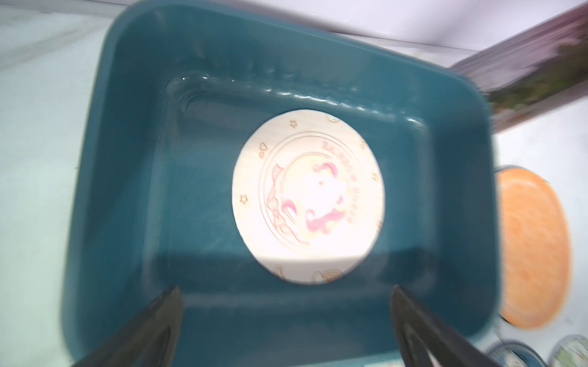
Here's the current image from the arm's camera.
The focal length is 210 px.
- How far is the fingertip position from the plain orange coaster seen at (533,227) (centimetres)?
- 44.6 centimetres.
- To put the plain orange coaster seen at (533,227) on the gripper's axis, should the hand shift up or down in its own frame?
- Down.
